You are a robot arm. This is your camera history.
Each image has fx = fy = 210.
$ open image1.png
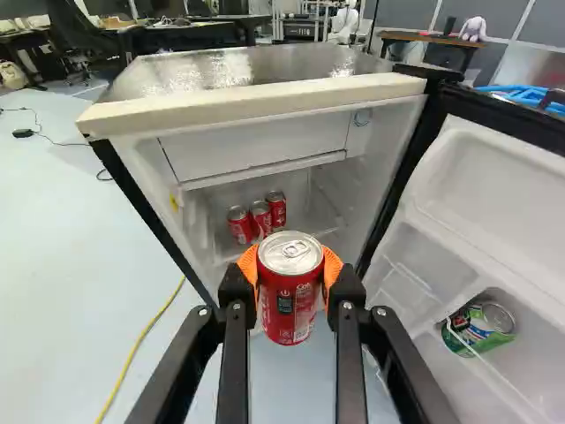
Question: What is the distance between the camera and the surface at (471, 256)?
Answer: 11.9 inches

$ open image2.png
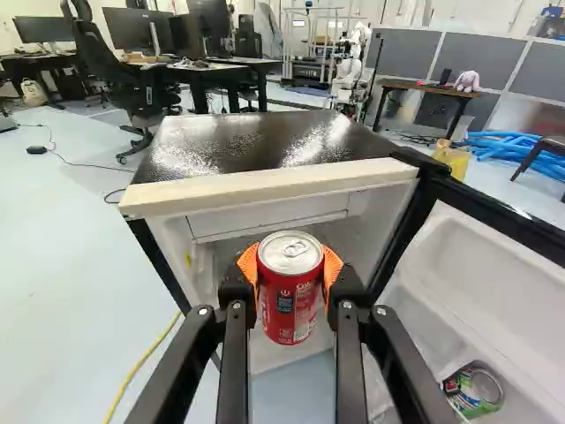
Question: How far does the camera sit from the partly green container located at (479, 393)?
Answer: 12.9 inches

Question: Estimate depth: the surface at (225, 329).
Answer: 4.4 inches

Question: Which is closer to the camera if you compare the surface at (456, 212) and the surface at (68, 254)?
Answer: the surface at (456, 212)

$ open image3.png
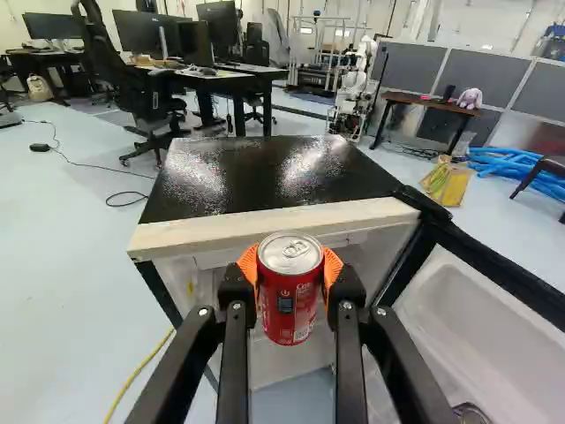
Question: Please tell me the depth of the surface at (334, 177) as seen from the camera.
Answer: 16.7 inches

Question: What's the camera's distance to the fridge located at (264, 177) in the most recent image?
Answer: 16.0 inches

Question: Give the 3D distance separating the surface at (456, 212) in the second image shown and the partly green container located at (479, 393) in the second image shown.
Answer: 11.7 inches

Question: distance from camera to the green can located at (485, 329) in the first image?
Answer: 12.5 inches

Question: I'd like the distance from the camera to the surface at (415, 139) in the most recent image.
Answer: 113.8 inches

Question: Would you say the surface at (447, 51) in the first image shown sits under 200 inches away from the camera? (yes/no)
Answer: yes

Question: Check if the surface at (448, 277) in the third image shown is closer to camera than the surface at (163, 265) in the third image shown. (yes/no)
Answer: no

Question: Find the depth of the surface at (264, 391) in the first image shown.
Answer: 26.5 inches

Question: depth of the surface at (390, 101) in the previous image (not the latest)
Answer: 113.1 inches

